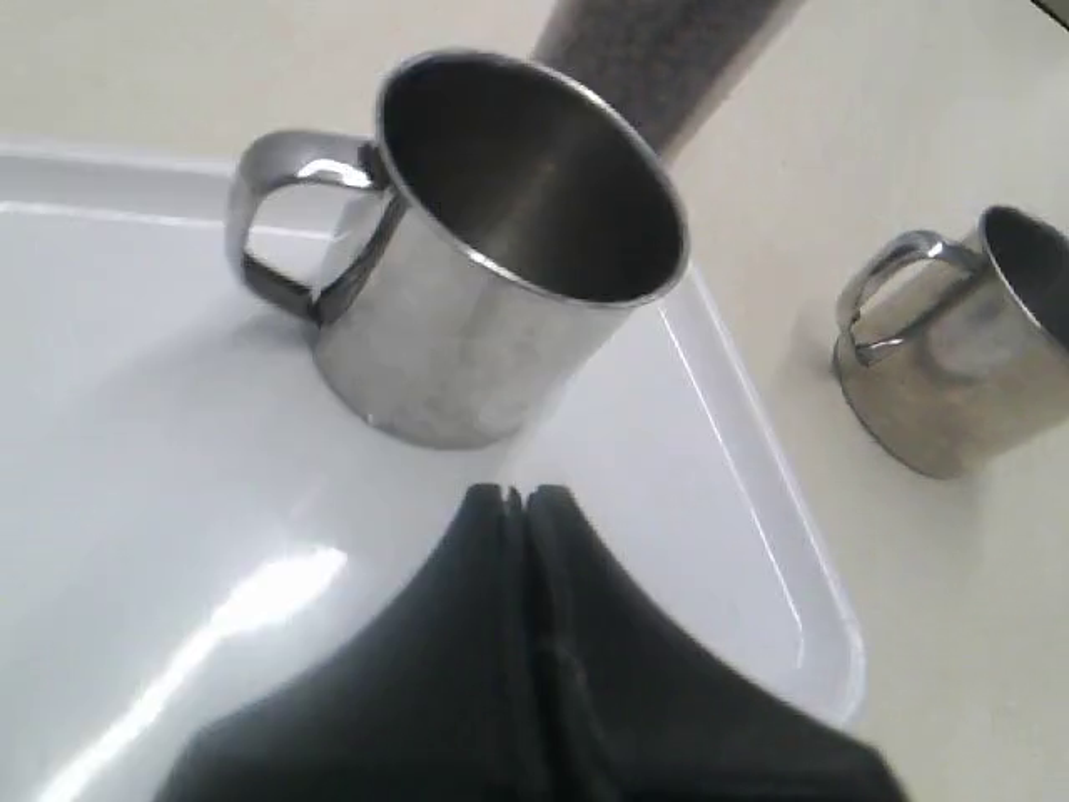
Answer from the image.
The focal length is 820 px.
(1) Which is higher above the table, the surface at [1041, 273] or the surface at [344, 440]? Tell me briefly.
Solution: Of the surface at [1041, 273] and the surface at [344, 440], the surface at [1041, 273] is higher.
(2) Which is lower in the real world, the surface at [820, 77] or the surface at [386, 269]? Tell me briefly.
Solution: The one that's lower is the surface at [820, 77].
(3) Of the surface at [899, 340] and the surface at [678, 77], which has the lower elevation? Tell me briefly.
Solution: The one that's lower is the surface at [899, 340].
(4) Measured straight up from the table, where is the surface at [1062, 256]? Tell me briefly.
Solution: The surface at [1062, 256] is 8.3 centimetres above the table.
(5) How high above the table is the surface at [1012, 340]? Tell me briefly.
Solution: Measured up from the table, the surface at [1012, 340] is at 7.3 centimetres.
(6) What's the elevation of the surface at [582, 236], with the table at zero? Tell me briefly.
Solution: Measured up from the table, the surface at [582, 236] is at 5.8 centimetres.
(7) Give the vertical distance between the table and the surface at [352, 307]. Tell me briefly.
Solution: Measured up from the table, the surface at [352, 307] is at 4.4 centimetres.
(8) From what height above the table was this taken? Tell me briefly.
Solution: The camera is 20.8 centimetres above the table.
